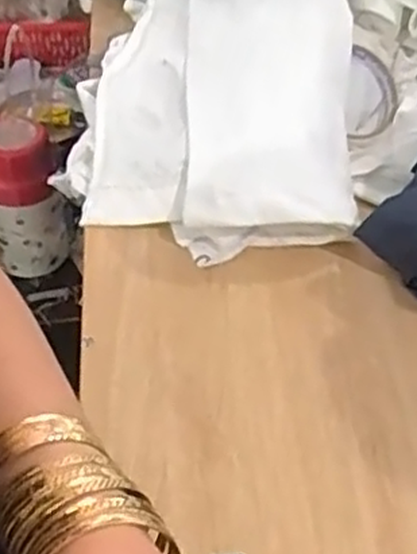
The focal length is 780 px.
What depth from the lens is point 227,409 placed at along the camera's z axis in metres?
0.498

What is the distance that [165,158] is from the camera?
0.582 metres

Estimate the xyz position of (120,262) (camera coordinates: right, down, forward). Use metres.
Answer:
(-0.065, -0.011, 0.584)

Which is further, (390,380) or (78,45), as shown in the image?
(78,45)

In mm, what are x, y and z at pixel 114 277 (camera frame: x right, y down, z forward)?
(-70, 0, 577)

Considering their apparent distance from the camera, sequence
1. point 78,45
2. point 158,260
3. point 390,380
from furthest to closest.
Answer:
point 78,45
point 158,260
point 390,380

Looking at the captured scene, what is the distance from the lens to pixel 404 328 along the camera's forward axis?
548 mm

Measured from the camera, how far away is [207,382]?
517mm

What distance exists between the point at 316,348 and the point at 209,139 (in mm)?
175

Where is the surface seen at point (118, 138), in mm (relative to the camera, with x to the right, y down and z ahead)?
(-70, -107, 605)

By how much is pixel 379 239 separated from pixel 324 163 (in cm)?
7.3

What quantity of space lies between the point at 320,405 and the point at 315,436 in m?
0.028

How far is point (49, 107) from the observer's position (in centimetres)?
112.8

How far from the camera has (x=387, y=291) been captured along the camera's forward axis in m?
0.569

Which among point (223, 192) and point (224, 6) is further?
point (224, 6)

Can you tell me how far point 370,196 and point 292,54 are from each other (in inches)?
5.10

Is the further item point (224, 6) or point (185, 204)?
point (224, 6)

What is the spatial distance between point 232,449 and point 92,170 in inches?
10.26

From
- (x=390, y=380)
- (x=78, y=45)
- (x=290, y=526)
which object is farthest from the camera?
(x=78, y=45)

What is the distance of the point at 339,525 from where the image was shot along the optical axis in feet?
1.444

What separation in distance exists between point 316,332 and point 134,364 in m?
0.130

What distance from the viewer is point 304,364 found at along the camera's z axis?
52.8 cm

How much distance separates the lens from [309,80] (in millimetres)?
586
